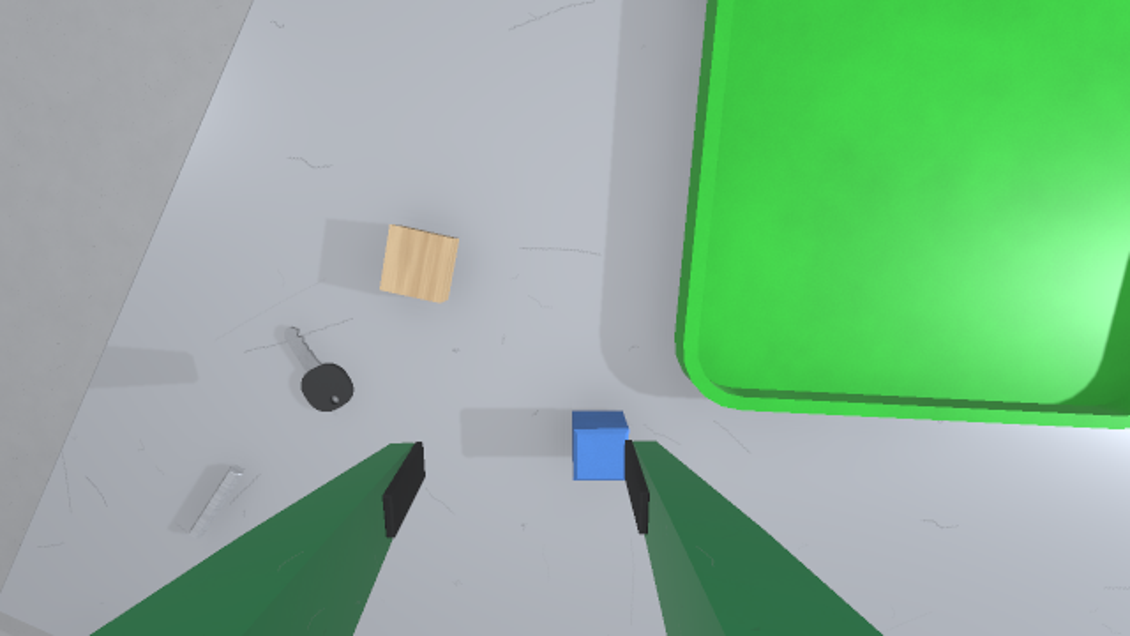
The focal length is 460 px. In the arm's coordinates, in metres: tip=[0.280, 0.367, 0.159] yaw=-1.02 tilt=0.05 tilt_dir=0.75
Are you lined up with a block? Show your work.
Block: at (599, 446)
Where the gripper would land: (537, 380)
Offset right in the image ≈ 0.027 m
Offset up in the image ≈ -0.021 m
Image right, in the arm's axes = (cos(yaw), sin(yaw)) = (cos(-1.02), sin(-1.02)) = (0.523, -0.852)
Image up, in the arm's axes = (-sin(yaw), cos(yaw)) = (0.852, 0.523)
Move = offset right × image right + offset up × image up = 0.027 × (0.523, -0.852) + (-0.021) × (0.852, 0.523) = (-0.004, -0.034) m
Goal = tip + move = (0.280, 0.367) + (-0.004, -0.034) = (0.276, 0.333) m
Length of the move = √((-0.004)² + (-0.034)²) = 0.034 m
Lined up (within 0.02 m)? 0.034 ≥ 0.02, so no
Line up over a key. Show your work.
Key: at (320, 377)
Where the gripper would land: (537, 380)
Offset right in the image ≈ -0.097 m
Offset up in the image ≈ 0.002 m
Image right, in the arm's axes = (cos(yaw), sin(yaw)) = (cos(-1.02), sin(-1.02)) = (0.523, -0.852)
Image up, in the arm's axes = (-sin(yaw), cos(yaw)) = (0.852, 0.523)
Move = offset right × image right + offset up × image up = -0.097 × (0.523, -0.852) + 0.002 × (0.852, 0.523) = (-0.049, 0.084) m
Goal = tip + move = (0.280, 0.367) + (-0.049, 0.084) = (0.231, 0.451) m
Length of the move = √((-0.049)² + 0.084²) = 0.097 m
Already lined up (within 0.02 m)? 0.097 ≥ 0.02, so no
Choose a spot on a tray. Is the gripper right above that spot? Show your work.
Tray: at (911, 211)
Where the gripper would land: (537, 380)
Offset right in the image ≈ 0.160 m
Offset up in the image ≈ 0.075 m
Image right, in the arm's axes = (cos(yaw), sin(yaw)) = (cos(-1.02), sin(-1.02)) = (0.523, -0.852)
Image up, in the arm's axes = (-sin(yaw), cos(yaw)) = (0.852, 0.523)
Move = offset right × image right + offset up × image up = 0.160 × (0.523, -0.852) + 0.075 × (0.852, 0.523) = (0.148, -0.097) m
Goal = tip + move = (0.280, 0.367) + (0.148, -0.097) = (0.428, 0.270) m
Length of the move = √(0.148² + (-0.097)²) = 0.177 m
Lined up (within 0.02 m)? 0.177 ≥ 0.02, so no
